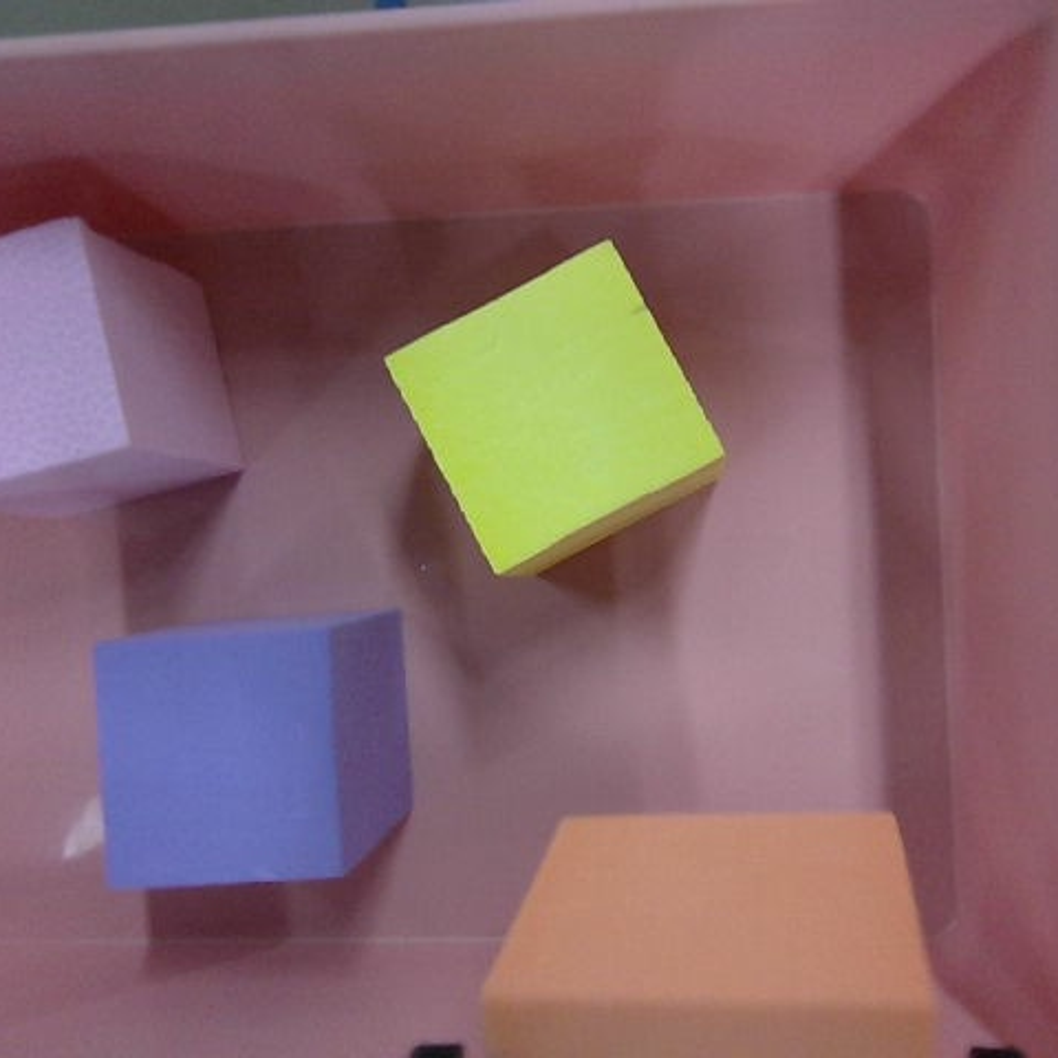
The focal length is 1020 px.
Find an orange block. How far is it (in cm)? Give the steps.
Pixel: (673, 935)
Edges: (508, 935), (920, 935)
Size in the image = 920 - 508 = 412 px
Real size ≈ 5.9 cm
Distance from the camera = focal length * real size / size in the image = 1020 * 5.9 / 412 = 14.6 cm
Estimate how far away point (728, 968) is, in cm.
13.8
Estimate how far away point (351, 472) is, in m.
0.305
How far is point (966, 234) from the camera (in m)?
0.271
